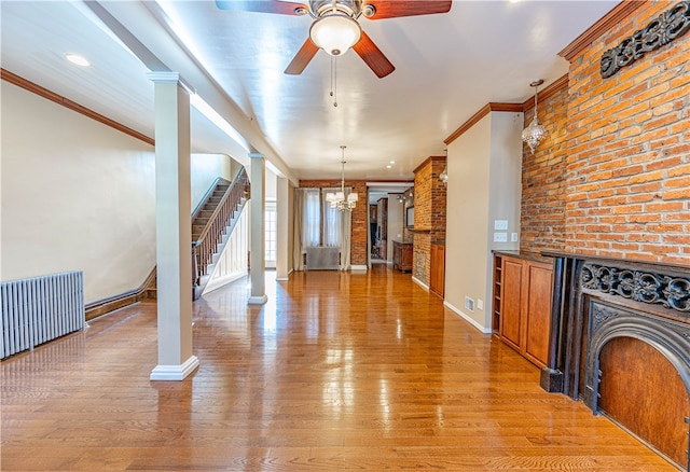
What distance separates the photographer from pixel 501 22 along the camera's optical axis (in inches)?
81.7

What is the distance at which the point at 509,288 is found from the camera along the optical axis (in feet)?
10.6

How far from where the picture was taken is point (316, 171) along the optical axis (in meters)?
7.93

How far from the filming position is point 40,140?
3.22 meters

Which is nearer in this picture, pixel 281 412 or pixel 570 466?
pixel 570 466

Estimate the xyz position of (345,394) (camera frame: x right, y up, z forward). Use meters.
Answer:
(0.00, -1.26, 2.27)

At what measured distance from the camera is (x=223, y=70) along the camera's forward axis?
108 inches

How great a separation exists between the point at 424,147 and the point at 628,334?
4.14 m

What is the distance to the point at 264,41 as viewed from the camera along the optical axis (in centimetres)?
230

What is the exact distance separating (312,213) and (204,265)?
3.89 meters

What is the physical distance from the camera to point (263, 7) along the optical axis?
4.98ft

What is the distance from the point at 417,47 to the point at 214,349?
3499 millimetres

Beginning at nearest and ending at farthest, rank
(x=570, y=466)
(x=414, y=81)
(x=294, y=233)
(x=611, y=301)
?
(x=570, y=466) → (x=611, y=301) → (x=414, y=81) → (x=294, y=233)

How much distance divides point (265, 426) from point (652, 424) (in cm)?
241

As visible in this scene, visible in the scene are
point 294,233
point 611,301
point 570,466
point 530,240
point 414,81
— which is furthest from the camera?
point 294,233

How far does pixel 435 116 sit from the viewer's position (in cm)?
385

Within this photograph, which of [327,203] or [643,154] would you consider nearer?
[643,154]

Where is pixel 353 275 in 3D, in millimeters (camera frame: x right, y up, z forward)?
(223, -1085, 7891)

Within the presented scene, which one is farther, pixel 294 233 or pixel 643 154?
pixel 294 233

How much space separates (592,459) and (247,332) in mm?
3283

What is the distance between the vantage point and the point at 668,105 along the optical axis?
1.73 metres

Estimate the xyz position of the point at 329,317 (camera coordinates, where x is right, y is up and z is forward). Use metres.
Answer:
(-0.23, -1.20, 4.21)

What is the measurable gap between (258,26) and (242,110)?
5.48ft
